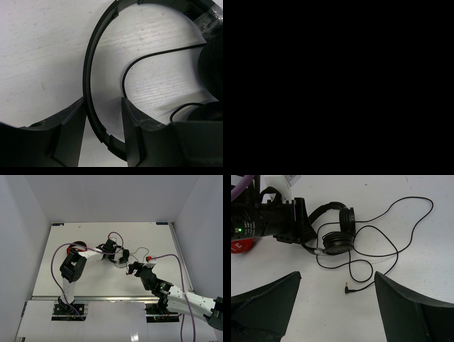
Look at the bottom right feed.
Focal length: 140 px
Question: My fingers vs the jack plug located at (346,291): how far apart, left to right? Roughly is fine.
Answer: 14 millimetres to the right

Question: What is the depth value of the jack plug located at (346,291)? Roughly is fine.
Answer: 297 millimetres

